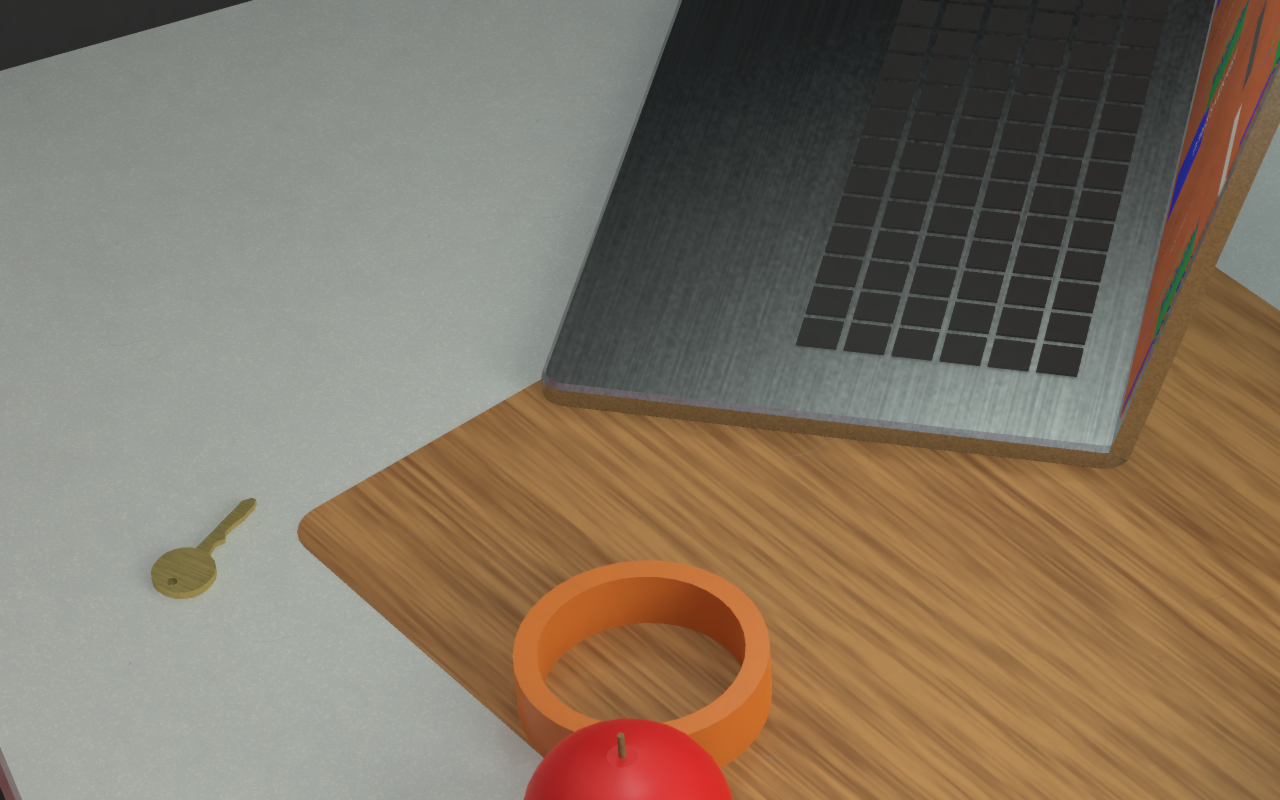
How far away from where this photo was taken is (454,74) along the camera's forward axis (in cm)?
201.5

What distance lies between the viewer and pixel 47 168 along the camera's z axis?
1983 mm

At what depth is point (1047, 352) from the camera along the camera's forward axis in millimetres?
1843

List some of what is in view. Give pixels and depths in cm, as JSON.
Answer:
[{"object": "laptop", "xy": [922, 218], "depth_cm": 190.7}]

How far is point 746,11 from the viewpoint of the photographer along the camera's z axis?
79.40 inches

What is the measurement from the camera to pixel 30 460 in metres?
1.848

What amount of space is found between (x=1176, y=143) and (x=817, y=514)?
251 mm

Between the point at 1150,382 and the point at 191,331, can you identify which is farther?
the point at 191,331

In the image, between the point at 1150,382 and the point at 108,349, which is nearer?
the point at 1150,382

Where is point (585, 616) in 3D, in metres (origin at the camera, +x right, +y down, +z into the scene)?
(-0.020, 0.080, 1.750)

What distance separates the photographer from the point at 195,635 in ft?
5.809

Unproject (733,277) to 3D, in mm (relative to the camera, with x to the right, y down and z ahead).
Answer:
(37, -49, 1888)

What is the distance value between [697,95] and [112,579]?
1.139 feet

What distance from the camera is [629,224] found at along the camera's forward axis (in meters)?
1.916

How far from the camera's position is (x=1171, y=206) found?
188.1cm

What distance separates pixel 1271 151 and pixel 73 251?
0.493m

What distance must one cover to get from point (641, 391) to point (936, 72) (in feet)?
0.745

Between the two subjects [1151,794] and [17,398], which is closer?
[1151,794]
